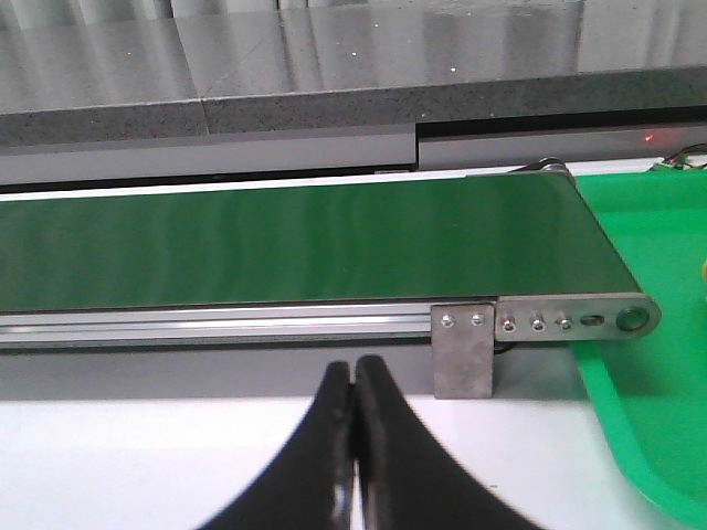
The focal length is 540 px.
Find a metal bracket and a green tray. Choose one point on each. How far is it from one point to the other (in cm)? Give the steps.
Metal bracket: at (463, 351), depth ≈ 30.5 cm
Green tray: at (652, 410), depth ≈ 29.9 cm
Difference across the image ≈ 10.6 cm
Depth difference = 30.5 − 29.9 = 0.6 cm
Straight-line distance = √(difference across the image² + depth difference²) = √(10.6² + 0.6²) = 10.6 cm
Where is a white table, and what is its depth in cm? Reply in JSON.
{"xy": [134, 465], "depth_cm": 31.2}
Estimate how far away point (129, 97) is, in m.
0.593
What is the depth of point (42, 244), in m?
0.391
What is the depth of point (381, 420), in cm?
8.7
